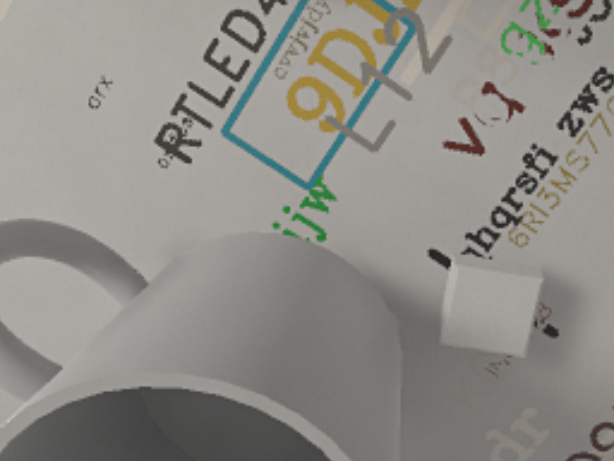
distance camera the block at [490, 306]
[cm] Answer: 21.2 cm
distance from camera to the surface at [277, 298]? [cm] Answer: 18.1 cm
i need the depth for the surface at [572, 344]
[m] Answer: 0.226 m
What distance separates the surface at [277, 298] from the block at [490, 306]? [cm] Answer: 6.9 cm
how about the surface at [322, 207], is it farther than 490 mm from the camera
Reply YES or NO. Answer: NO
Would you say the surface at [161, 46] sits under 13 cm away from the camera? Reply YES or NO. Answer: NO
